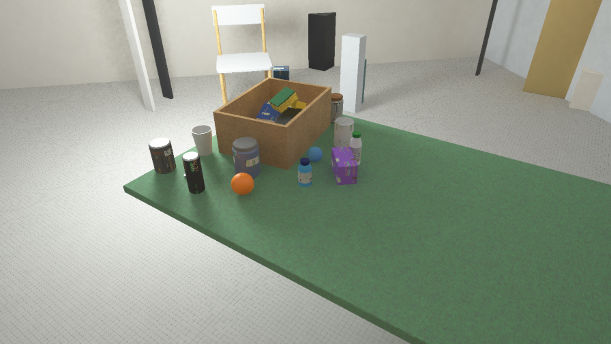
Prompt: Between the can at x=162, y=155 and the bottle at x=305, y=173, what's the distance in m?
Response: 0.50 meters

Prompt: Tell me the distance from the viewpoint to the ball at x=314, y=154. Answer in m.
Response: 1.40 meters

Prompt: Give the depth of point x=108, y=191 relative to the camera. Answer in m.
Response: 2.45 meters

